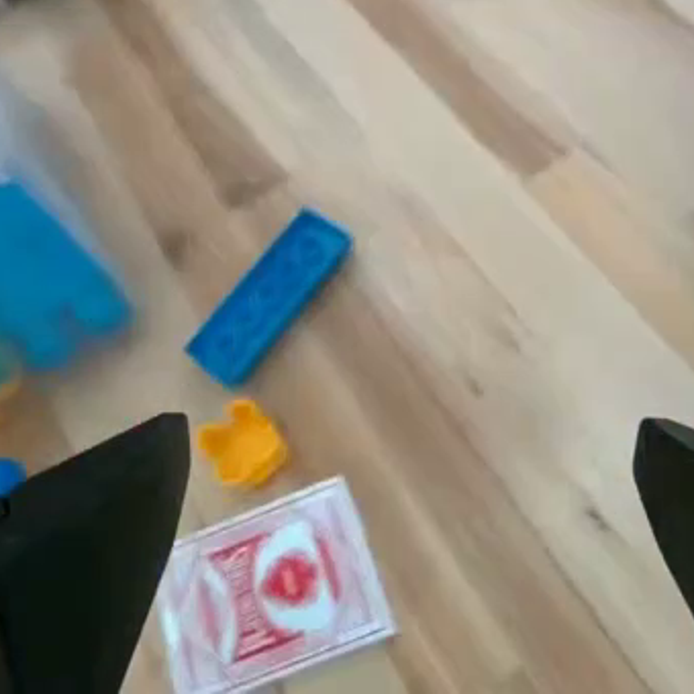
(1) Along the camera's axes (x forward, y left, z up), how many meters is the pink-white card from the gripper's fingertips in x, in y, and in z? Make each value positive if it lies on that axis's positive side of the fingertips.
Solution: (0.158, 0.042, -0.092)
